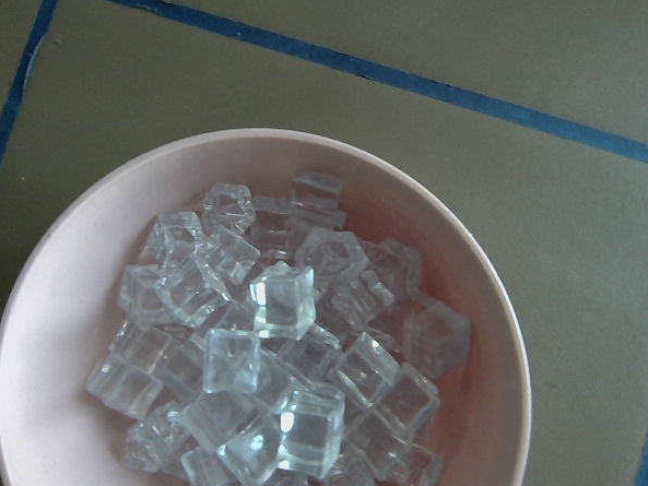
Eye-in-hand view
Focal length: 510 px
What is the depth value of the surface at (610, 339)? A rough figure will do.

~28 centimetres

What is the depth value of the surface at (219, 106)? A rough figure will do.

~29 centimetres

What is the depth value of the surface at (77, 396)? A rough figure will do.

~23 centimetres

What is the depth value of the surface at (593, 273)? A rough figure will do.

~28 centimetres

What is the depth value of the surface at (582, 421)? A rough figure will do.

~28 centimetres

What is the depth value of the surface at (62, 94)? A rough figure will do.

~30 centimetres

